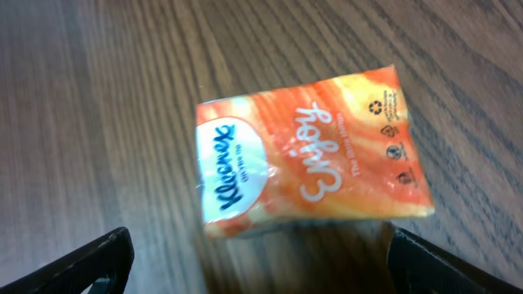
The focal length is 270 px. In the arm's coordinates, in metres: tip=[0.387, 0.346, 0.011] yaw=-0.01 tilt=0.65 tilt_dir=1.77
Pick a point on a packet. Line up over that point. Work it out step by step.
Packet: at (307, 154)
Going straight down, the gripper lands at: (265, 236)
Gap right in the image ≈ 0.018 m
Gap up in the image ≈ 0.030 m
Image right, in the arm's axes = (cos(yaw), sin(yaw)) = (cos(-0.01), sin(-0.01)) = (1.000, -0.010)
Image up, in the arm's axes = (-sin(yaw), cos(yaw)) = (0.010, 1.000)
Move = gap right × image right + gap up × image up = 0.018 × (1.000, -0.010) + 0.030 × (0.010, 1.000) = (0.018, 0.030) m
Target = tip + move = (0.387, 0.346) + (0.018, 0.030) = (0.405, 0.376) m
Distance to move = √(0.018² + 0.030²) = 0.035 m
Lined up to begin with (within 0.02 m)? 0.035 ≥ 0.02, so no
